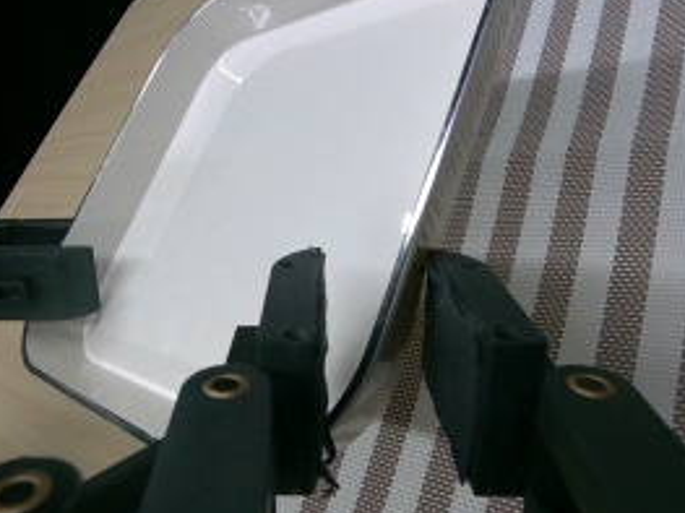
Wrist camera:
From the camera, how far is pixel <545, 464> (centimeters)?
7.0cm.

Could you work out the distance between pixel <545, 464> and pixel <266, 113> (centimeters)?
15.2cm.

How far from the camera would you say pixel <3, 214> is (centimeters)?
56.7cm.

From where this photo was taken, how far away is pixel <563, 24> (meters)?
0.256m.

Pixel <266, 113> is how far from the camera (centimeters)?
19.2cm.

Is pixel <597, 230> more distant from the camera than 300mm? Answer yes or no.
No.

